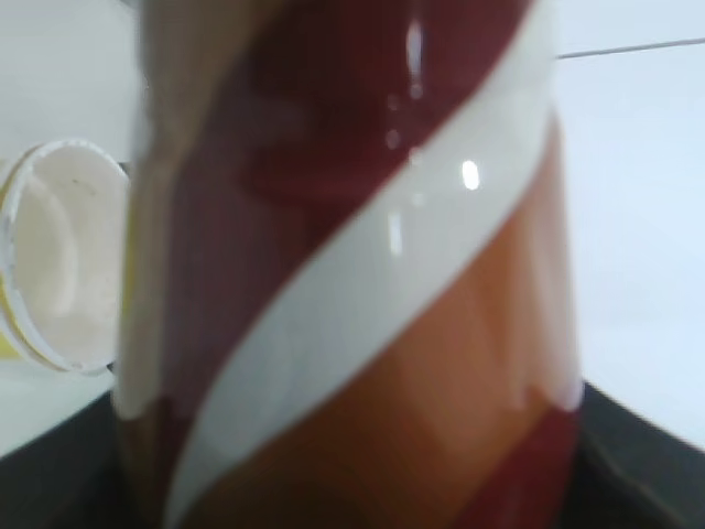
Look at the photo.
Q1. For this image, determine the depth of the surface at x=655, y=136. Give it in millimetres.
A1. 473 mm

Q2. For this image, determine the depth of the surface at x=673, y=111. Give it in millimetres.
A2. 474 mm

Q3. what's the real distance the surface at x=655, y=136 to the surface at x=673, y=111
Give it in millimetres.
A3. 27 mm

